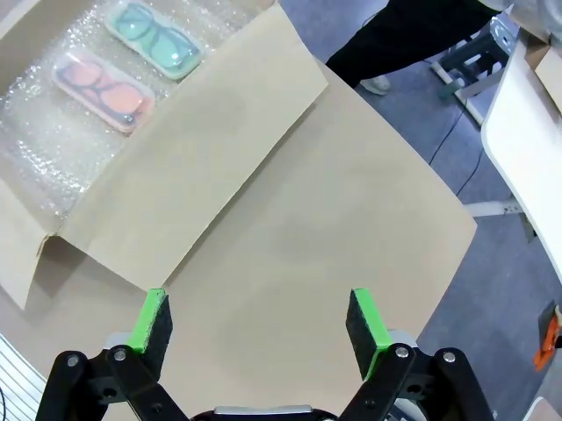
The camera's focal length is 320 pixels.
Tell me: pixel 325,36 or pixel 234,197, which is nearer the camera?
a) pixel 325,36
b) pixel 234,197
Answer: b
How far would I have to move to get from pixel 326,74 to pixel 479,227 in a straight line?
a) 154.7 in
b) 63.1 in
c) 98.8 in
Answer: b
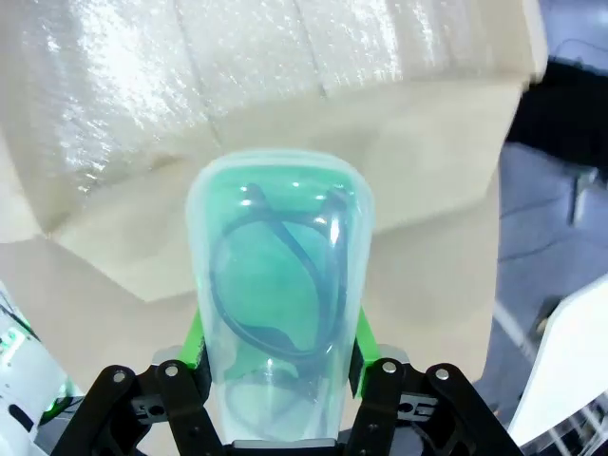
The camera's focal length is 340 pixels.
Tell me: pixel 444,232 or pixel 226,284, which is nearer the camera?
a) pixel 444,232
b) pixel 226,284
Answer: b
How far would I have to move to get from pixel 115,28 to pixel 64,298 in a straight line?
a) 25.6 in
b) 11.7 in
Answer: b
